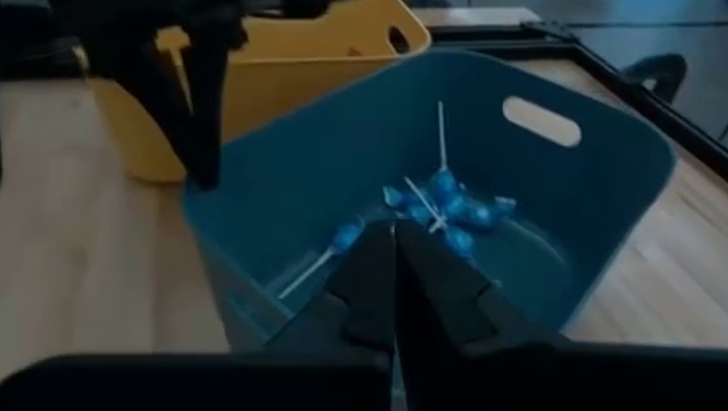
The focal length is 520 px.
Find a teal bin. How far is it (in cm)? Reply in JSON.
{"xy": [308, 170], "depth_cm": 34.4}
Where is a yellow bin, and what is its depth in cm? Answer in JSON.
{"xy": [294, 79], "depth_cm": 38.1}
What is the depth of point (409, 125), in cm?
41.2
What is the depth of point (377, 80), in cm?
36.3
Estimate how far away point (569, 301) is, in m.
0.351
